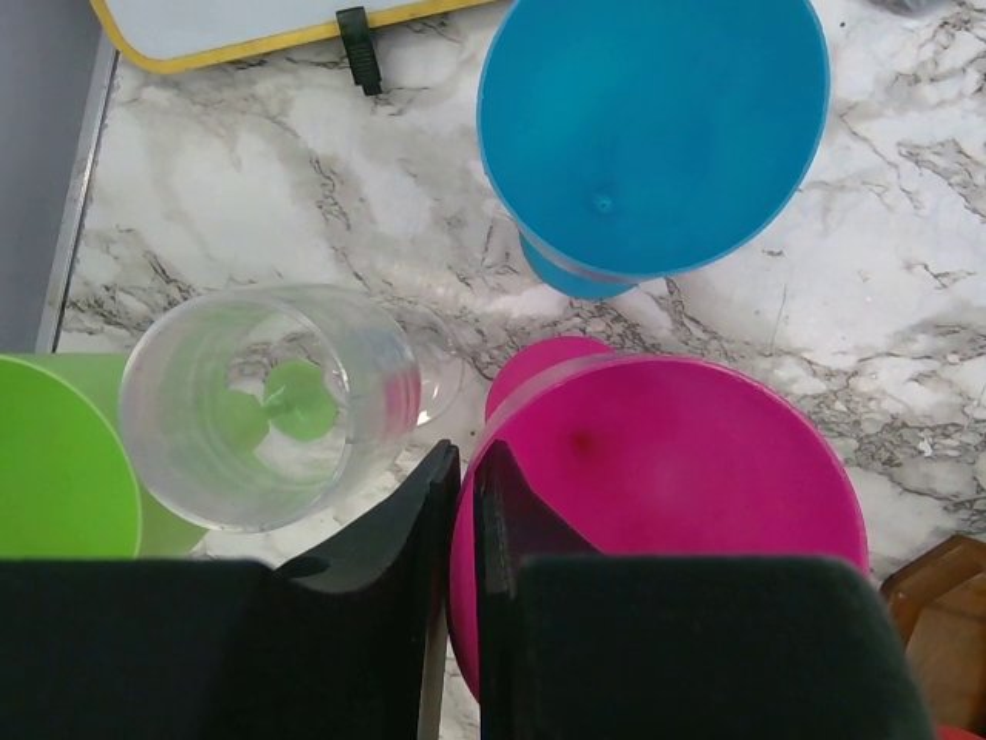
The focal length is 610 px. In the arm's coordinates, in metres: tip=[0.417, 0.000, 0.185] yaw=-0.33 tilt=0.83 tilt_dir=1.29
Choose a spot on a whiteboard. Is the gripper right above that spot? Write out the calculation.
Whiteboard: pixel (165, 34)
Going straight down, the gripper lands at: (498, 399)
Offset right in the picture ~ -0.151 m
Offset up in the picture ~ 0.172 m
Picture right, in the arm's axes = (cos(yaw), sin(yaw)) = (cos(-0.33), sin(-0.33)) = (0.946, -0.324)
Picture up, in the arm's axes = (-sin(yaw), cos(yaw)) = (0.324, 0.946)
Move = offset right * picture right + offset up * picture up = -0.151 * (0.946, -0.324) + 0.172 * (0.324, 0.946) = (-0.087, 0.212) m
Goal = tip + move = (0.417, 0.000) + (-0.087, 0.212) = (0.330, 0.212) m
Length of the move = sqrt((-0.087)**2 + 0.212**2) = 0.229 m
Lined up (within 0.02 m)? 0.229 >= 0.02, so no
